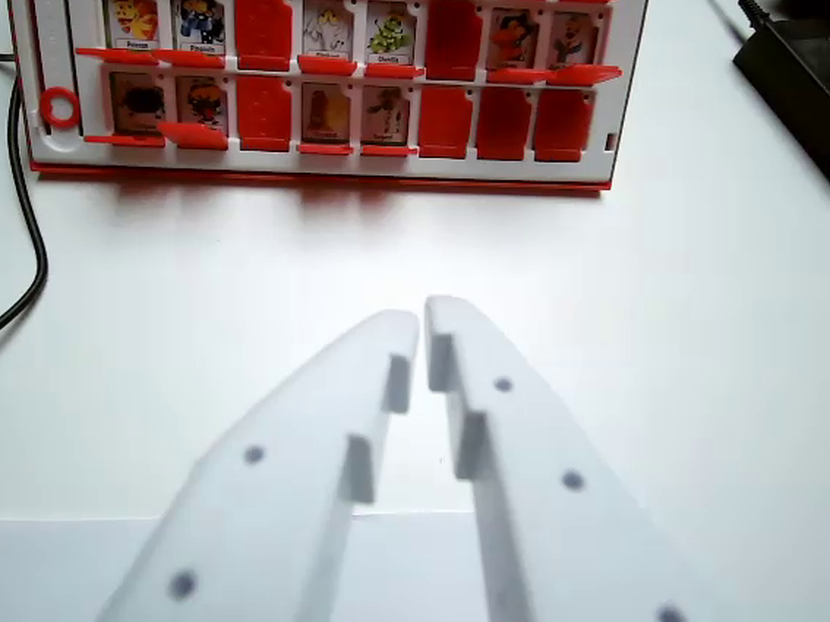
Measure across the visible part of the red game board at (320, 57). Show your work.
Actual size ~ 30.6 cm
Opposite edges: (15, 57), (637, 57)
Size in pixels = 637 - 15 = 622 px
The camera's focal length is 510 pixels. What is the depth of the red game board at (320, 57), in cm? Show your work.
Depth = focal length * actual size / size in pixels = 510 * 30.6 / 622 = 25.1 cm
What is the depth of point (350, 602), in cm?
18.5
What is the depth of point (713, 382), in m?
0.240
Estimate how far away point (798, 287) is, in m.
0.270
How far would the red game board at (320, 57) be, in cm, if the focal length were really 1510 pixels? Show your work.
Depth = focal length * actual size / size in pixels = 1510 * 30.6 / 622 = 74.3 cm
